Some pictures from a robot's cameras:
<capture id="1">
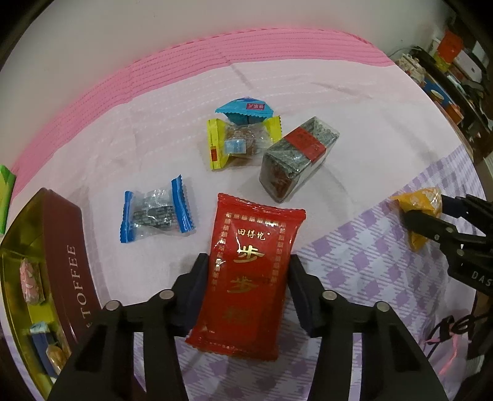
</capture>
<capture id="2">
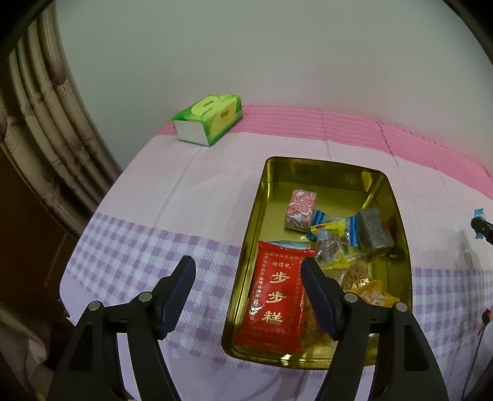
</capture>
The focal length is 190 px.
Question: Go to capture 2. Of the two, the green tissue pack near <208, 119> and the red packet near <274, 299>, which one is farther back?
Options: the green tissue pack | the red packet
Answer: the green tissue pack

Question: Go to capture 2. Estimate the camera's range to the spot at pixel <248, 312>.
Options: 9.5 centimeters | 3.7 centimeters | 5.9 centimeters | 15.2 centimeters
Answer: 15.2 centimeters

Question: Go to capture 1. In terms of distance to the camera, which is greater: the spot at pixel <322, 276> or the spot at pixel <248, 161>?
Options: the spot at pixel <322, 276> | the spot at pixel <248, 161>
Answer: the spot at pixel <248, 161>

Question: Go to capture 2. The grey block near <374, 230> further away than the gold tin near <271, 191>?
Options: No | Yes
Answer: No

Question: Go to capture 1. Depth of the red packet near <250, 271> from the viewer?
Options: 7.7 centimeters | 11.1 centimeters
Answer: 11.1 centimeters

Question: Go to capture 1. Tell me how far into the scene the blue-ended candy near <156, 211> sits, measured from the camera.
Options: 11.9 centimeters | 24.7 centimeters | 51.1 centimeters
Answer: 11.9 centimeters

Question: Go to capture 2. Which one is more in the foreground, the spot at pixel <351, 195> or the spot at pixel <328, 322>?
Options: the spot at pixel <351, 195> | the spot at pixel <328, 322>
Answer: the spot at pixel <328, 322>

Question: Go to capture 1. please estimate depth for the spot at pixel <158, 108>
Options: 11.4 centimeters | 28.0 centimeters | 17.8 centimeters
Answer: 17.8 centimeters

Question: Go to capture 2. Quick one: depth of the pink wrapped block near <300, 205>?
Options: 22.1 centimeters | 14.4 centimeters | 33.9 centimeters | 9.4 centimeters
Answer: 22.1 centimeters

